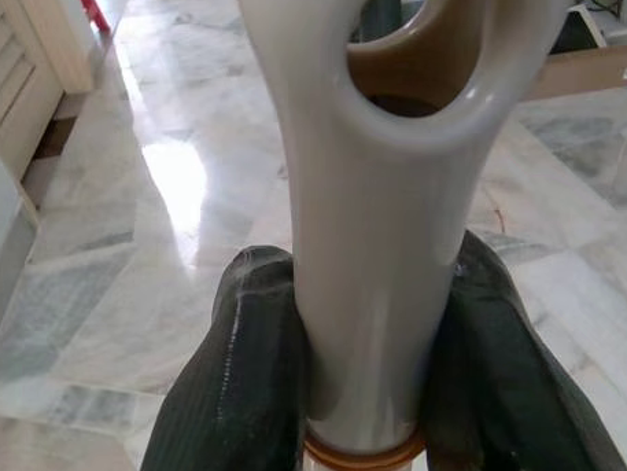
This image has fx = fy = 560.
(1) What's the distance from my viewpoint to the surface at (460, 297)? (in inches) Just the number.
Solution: 3.0
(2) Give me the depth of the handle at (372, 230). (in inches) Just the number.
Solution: 2.4
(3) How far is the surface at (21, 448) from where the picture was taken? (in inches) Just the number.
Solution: 36.7
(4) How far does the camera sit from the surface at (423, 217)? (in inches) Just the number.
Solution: 2.4
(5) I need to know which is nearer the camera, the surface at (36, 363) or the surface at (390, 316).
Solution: surface at (390, 316)
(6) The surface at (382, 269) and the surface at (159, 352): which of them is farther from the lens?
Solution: surface at (159, 352)
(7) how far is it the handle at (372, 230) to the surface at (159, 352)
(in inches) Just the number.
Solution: 41.3
